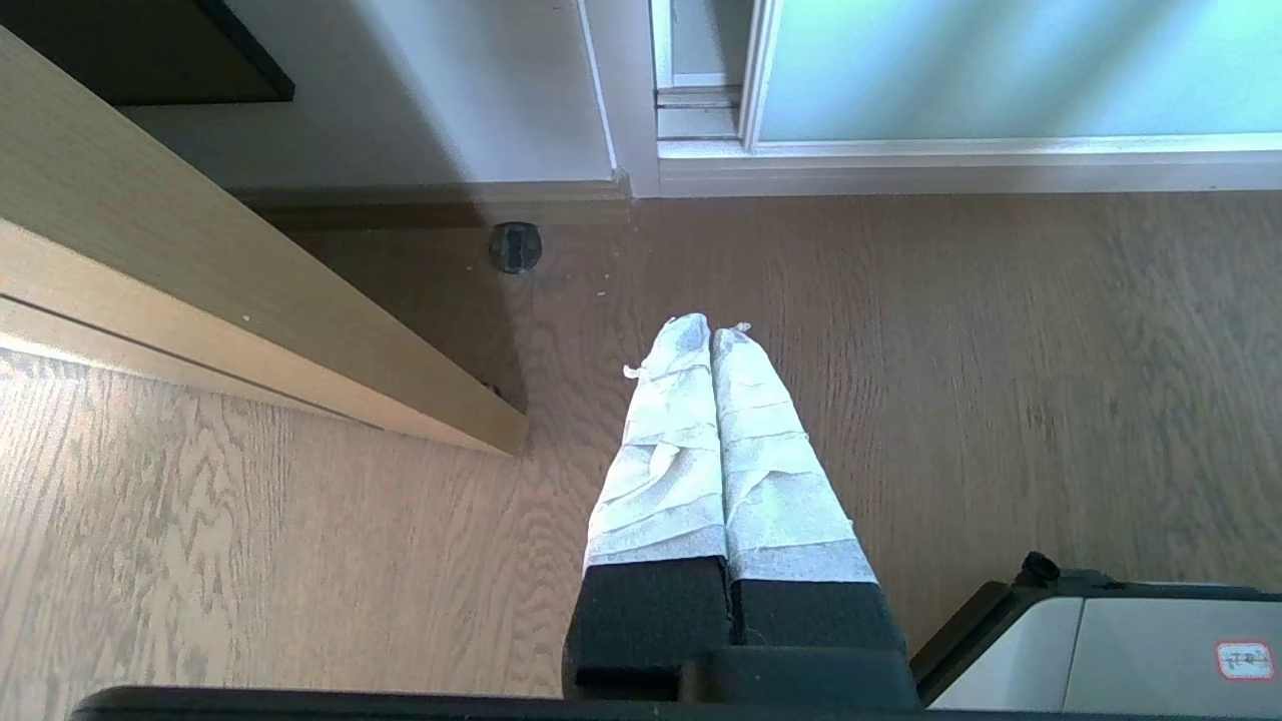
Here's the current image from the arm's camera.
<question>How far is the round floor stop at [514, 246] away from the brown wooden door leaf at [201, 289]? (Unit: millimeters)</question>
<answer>540</answer>
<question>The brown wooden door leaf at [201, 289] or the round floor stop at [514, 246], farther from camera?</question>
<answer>round floor stop</answer>
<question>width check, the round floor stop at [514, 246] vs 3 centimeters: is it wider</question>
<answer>Yes.</answer>
